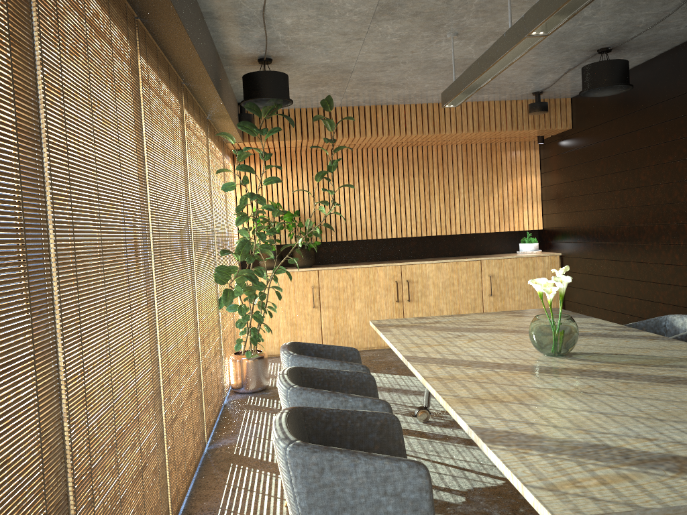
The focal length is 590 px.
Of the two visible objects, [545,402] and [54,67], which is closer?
[54,67]

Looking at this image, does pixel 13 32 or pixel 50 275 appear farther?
pixel 50 275

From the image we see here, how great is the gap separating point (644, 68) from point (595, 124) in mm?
1187

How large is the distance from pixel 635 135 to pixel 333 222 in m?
4.39

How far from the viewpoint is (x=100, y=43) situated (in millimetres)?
2720

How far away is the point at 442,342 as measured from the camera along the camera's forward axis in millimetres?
4300

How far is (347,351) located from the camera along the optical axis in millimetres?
4781

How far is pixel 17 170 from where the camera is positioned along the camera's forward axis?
5.94ft

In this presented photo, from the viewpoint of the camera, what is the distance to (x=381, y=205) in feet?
30.8

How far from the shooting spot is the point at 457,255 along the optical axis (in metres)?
9.74

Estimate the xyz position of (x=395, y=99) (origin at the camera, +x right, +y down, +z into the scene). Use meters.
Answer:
(0.69, -2.10, 7.92)

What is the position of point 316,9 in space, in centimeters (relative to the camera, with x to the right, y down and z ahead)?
(-20, -192, 459)

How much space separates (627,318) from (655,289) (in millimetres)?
725

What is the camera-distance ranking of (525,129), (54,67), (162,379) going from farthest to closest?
(525,129)
(162,379)
(54,67)

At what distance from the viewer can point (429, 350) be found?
4.04m

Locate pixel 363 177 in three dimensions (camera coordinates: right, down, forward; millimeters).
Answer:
(324, -1268, 9409)

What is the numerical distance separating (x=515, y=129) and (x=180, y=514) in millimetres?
6692

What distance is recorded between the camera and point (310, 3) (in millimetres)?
4478

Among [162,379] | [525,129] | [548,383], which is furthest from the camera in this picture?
[525,129]

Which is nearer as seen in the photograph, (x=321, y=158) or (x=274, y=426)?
(x=274, y=426)

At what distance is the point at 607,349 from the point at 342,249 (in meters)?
6.11

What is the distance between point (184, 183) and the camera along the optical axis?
15.5 ft

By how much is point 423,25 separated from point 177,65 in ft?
6.93
